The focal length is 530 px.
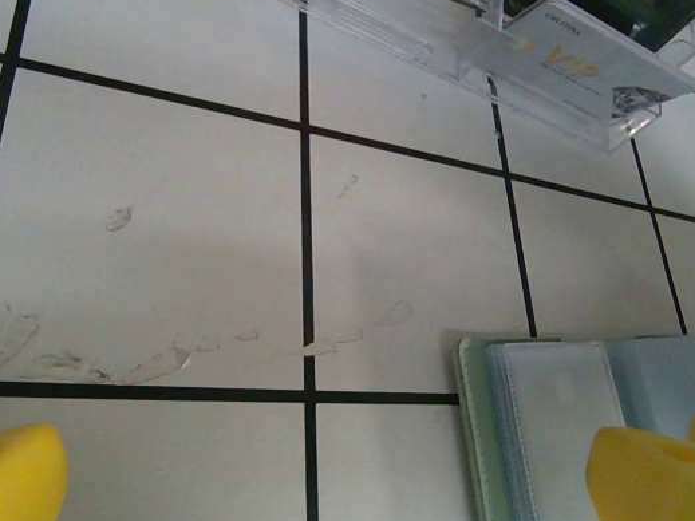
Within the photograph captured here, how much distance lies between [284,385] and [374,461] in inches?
1.51

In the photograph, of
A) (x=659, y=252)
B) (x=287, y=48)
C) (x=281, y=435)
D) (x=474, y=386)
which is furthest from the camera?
(x=659, y=252)

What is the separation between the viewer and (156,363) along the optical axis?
14.9 cm

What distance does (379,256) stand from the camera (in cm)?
19.7

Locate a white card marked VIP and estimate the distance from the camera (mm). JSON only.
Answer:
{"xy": [575, 63], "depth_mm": 230}

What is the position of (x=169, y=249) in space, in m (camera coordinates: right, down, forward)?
(-0.055, -0.003, 0.162)

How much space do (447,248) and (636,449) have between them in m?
0.134

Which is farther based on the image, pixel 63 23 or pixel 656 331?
pixel 656 331

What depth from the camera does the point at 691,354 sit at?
24.0 cm

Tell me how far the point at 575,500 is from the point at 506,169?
0.139m

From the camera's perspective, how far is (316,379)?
170mm

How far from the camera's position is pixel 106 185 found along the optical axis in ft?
0.522

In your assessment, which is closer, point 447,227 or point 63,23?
point 63,23

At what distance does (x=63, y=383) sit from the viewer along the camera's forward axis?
136 mm

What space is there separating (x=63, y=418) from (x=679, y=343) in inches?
9.58

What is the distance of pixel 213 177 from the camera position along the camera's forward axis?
177 mm

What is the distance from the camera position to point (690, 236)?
0.297m

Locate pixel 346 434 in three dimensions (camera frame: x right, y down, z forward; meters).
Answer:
(-0.001, 0.055, 0.168)
